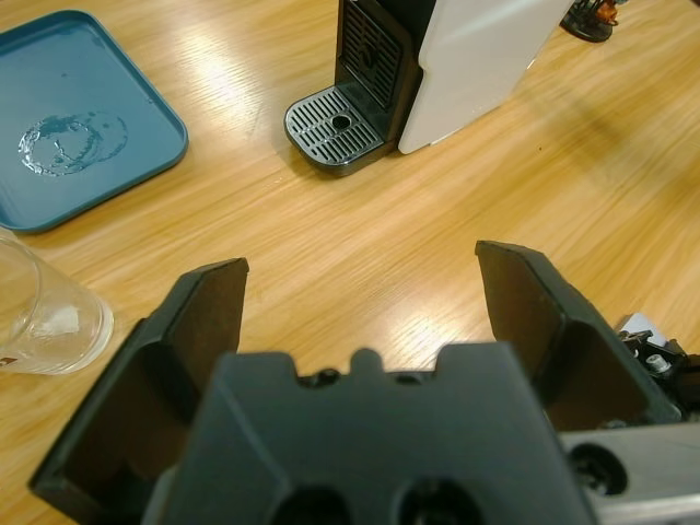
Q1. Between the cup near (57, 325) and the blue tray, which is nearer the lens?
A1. cup

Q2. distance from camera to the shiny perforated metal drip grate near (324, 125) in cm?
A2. 31.3

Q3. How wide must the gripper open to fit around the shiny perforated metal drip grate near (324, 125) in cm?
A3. 8.1

